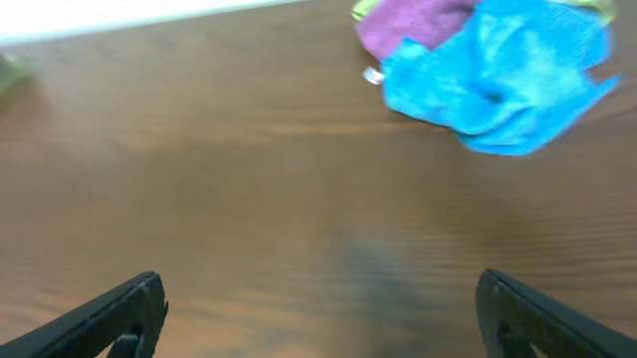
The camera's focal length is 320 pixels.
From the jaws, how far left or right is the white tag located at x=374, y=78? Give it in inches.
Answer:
Right by 2.5 inches.
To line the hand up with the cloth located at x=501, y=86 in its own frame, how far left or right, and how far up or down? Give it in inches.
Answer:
Right by 5.6 inches / up by 1.3 inches.
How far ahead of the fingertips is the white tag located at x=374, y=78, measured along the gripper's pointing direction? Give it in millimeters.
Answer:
Roughly 303 millimeters.
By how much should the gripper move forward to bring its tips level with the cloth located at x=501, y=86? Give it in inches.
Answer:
Roughly 7.3 inches.
